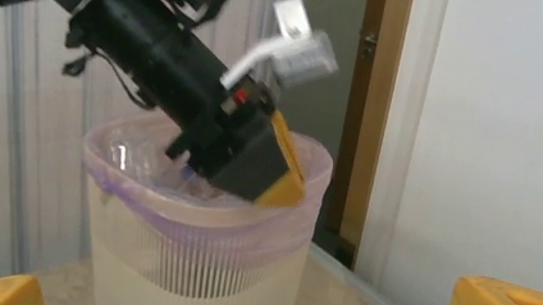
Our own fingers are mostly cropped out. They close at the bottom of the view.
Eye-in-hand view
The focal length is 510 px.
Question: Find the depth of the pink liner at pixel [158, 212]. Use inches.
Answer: 18.4in

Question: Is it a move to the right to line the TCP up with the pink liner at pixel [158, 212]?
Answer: No

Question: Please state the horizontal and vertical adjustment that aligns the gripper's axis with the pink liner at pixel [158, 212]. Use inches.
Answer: 3.3in left and 8.5in down

